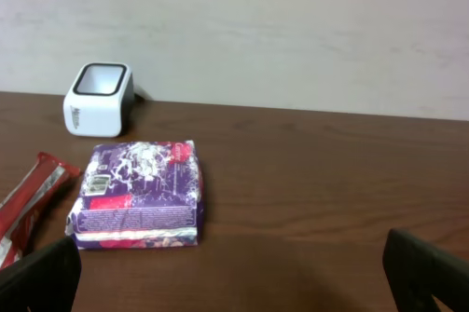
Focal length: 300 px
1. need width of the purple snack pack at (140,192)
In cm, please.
The purple snack pack at (140,192): about 11.4 centimetres.
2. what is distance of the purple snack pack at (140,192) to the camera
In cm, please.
Approximately 28.1 centimetres.
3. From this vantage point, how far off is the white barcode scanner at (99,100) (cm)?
That's 45.3 centimetres.
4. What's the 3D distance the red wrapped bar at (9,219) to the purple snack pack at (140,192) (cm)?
Estimated: 11.7 centimetres.
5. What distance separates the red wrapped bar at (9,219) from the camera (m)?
Roughly 0.268 metres.
